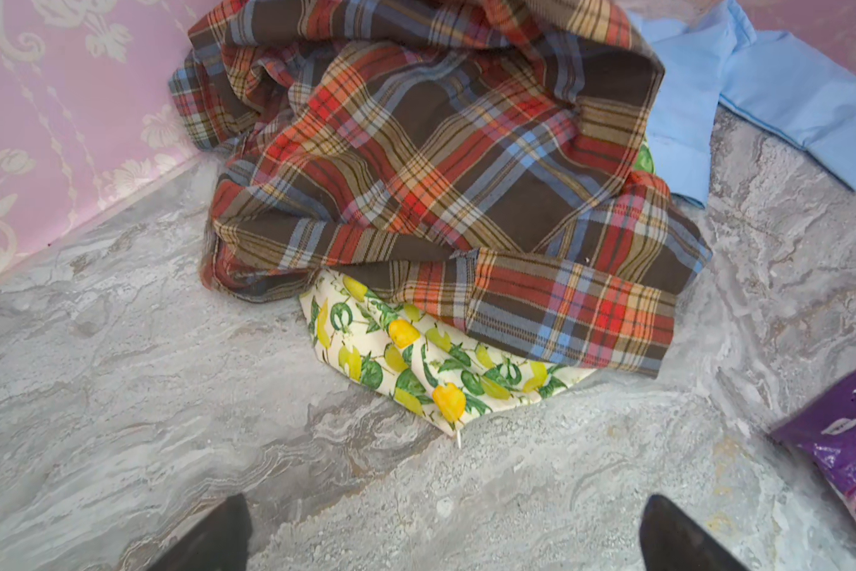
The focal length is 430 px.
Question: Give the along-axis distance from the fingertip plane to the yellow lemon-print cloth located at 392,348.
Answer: I'd say 18.6 cm.

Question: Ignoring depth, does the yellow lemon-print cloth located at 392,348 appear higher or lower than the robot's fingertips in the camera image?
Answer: The yellow lemon-print cloth located at 392,348 is higher in the camera image.

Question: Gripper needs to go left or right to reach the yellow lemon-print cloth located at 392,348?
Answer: Pretty sure it's left.

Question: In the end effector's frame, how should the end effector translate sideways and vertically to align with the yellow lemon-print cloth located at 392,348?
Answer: It's 3.4 cm left and 8.9 cm down.

